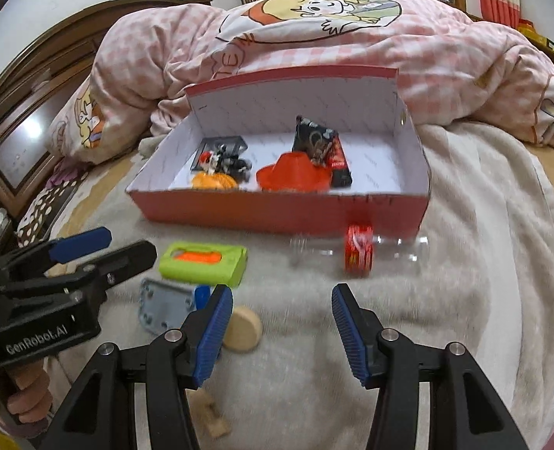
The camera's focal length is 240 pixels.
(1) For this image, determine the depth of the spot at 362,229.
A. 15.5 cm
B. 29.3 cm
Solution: A
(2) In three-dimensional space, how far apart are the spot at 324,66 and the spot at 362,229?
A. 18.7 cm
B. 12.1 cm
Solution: A
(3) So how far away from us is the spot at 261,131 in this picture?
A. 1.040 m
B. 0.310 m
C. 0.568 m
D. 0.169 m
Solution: B
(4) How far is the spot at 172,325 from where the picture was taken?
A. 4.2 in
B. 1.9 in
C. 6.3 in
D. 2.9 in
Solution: C
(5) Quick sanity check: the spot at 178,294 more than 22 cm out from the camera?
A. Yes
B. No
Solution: B
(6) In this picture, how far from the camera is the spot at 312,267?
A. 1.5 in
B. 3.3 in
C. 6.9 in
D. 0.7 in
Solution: C
